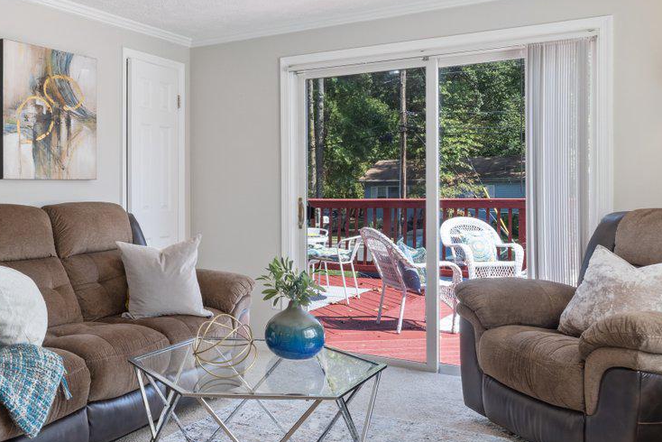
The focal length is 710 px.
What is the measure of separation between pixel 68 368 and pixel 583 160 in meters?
3.04

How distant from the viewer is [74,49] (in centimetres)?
414

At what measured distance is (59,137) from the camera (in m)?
3.97

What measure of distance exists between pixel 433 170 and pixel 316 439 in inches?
78.4

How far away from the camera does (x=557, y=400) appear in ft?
10.1

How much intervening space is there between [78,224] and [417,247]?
290 centimetres

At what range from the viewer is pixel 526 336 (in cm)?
336

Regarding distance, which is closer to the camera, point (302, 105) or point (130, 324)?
point (130, 324)

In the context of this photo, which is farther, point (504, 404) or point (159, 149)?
point (159, 149)

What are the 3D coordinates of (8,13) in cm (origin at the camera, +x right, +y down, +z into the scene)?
(-179, -116, 363)

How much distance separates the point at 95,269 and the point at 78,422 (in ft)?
3.93

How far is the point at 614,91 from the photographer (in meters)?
4.21

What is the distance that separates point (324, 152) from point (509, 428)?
248 cm

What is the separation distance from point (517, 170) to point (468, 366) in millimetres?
1625

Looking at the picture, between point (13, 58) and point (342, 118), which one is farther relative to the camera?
point (342, 118)

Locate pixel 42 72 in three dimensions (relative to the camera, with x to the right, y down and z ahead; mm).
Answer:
(-1672, -867, 3846)

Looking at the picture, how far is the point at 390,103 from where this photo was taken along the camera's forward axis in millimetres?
5360

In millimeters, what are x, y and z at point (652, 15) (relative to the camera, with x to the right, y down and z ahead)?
(1584, -1069, 4139)

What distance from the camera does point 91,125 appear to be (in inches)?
167

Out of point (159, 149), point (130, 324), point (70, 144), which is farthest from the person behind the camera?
point (159, 149)

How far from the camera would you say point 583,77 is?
4.31 m

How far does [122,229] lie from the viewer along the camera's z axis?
4034 mm

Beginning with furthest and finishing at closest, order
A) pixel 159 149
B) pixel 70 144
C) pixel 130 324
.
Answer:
pixel 159 149 → pixel 70 144 → pixel 130 324
